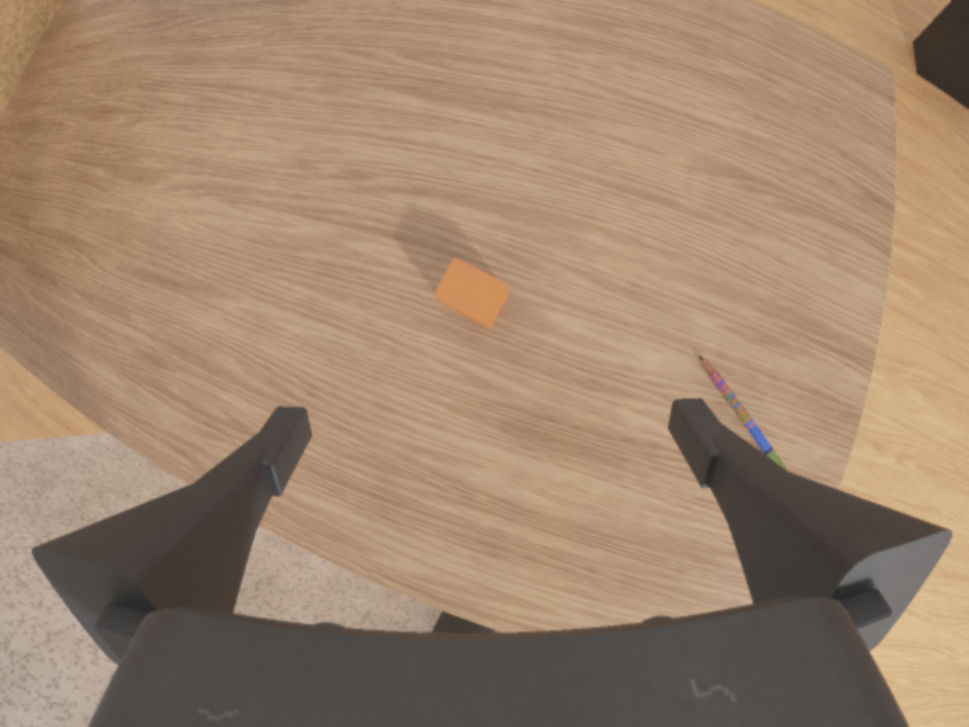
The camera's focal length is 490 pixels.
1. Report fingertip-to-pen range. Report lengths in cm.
24.3 cm
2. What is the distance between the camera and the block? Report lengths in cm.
29.2 cm
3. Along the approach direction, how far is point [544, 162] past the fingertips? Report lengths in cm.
25.3 cm
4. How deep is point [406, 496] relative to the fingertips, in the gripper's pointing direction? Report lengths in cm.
15.8 cm
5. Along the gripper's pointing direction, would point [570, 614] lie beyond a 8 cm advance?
yep
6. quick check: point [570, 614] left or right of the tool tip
right
